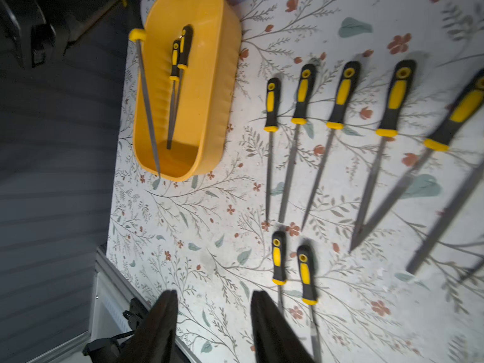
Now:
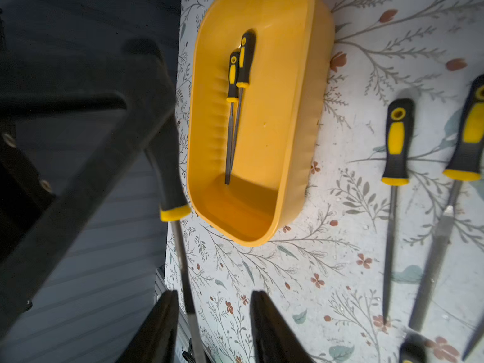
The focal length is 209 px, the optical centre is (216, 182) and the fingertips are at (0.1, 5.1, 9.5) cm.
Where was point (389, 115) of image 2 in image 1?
[267, 88]
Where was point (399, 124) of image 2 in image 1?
[272, 92]
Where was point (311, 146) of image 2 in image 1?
[226, 110]
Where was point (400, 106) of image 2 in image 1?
[272, 82]
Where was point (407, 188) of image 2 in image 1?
[277, 133]
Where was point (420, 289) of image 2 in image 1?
[283, 196]
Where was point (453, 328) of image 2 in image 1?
[297, 214]
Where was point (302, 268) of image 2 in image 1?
[221, 203]
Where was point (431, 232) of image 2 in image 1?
[288, 159]
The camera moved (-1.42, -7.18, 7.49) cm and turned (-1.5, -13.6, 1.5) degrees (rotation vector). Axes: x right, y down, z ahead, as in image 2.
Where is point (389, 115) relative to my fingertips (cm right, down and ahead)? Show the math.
In image 1: (267, 88)
Lens distortion: small
With the camera's turn undone = (267, 88) rotated by (1.5, 13.6, -1.5) degrees = (322, 70)
Disparity in x = 322 − 389 = -67 px
Pixels from centre = 322 − 216 = 106 px
Depth = (focal length × move right − pixels from centre × move ahead) ÷ disparity = (209 × (-1.42) − 106 × 7.49) ÷ (-67) = (-296.78 − 793.94) ÷ (-67) = -1090.72 ÷ (-67) = 16.3 cm
Right of the camera ≈ 13.6 cm
Down from the camera ≈ -4.8 cm
Offset = (right, down, depth) − fingertips = (13.6, -4.8, 16.3) − (0.1, 5.1, 9.5) = (13.5, -9.9, 6.8) cm
Between the fingers? no
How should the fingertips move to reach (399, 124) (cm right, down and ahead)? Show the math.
In image 1: (272, 92)
Lens distortion: small
With the camera's turn undone = (272, 92) rotated by (1.5, 13.6, -1.5) degrees = (328, 74)
Disparity in x = 328 − 399 = -71 px
Pixels from centre = 328 − 216 = 112 px
Depth = (focal length × move right − pixels from centre × move ahead) ÷ disparity = (209 × (-1.42) − 112 × 7.49) ÷ (-71) = (-296.78 − 838.88) ÷ (-71) = -1135.66 ÷ (-71) = 16.0 cm
Right of the camera ≈ 14.1 cm
Down from the camera ≈ -4.2 cm
Offset = (right, down, depth) − fingertips = (14.1, -4.2, 16.0) − (0.1, 5.1, 9.5) = (14.0, -9.3, 6.5) cm
Between the fingers? no
